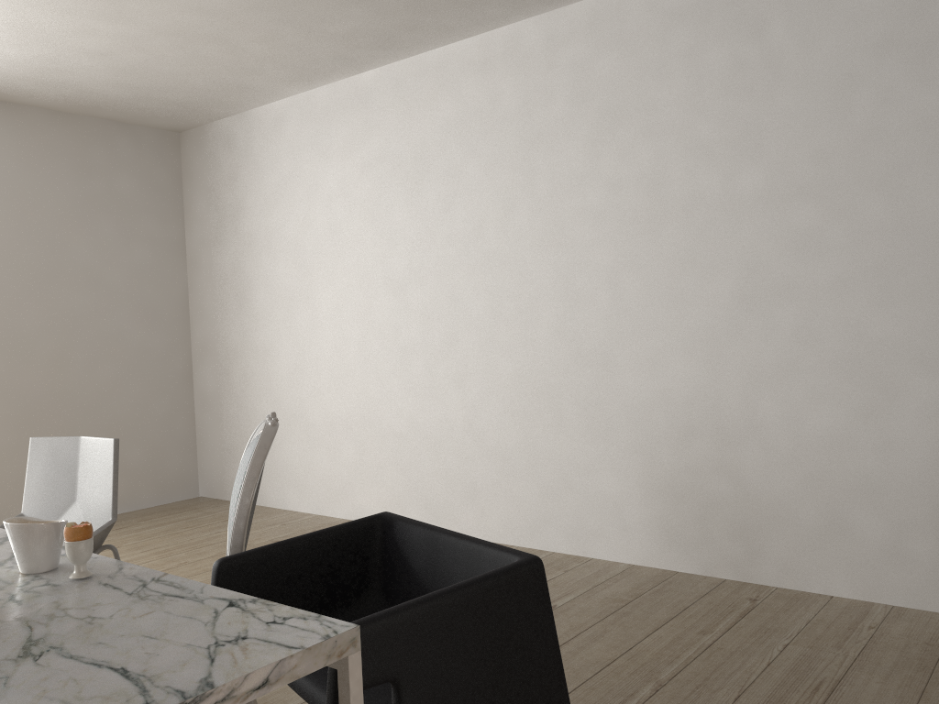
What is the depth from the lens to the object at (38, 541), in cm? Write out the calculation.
Edge pixels: (3, 523), (66, 523)
Physical size across the line of sight ~ 12.4 cm
Size in pixels = 66 - 3 = 63 px
Focal length ~ 810 px
Distance = focal length * physical size / size in pixels = 810 * 12.4 / 63 = 159.4 cm
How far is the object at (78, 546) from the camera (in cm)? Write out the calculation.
Edge pixels: (77, 523), (79, 579)
Physical size across the line of sight ~ 10.4 cm
Size in pixels = sqrt((79 - 77)**2 + (579 - 523)**2) = 56 px
Distance = focal length * physical size / size in pixels = 810 * 10.4 / 56 = 150.4 cm
